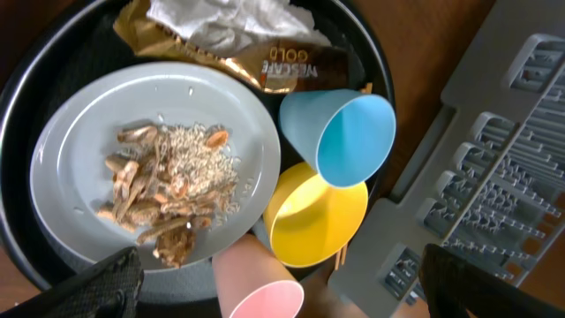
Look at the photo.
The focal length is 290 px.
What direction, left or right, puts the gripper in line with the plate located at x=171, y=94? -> Left.
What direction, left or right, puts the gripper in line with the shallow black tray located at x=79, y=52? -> Left.
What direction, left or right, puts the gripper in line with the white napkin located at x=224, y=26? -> Left.
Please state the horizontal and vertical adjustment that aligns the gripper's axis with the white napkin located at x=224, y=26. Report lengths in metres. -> 0.04 m left, then 0.07 m up.
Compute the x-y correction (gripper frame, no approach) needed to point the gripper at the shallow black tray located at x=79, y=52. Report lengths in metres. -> 0.13 m left, then 0.05 m up.
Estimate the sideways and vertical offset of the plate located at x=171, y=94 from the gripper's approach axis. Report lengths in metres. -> 0.08 m left, then 0.02 m up.
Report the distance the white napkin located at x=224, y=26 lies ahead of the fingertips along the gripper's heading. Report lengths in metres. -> 0.13 m.
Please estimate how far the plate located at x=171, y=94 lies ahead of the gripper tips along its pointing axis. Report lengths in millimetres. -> 144 mm.
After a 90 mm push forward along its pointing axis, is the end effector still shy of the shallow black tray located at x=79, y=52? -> Yes.
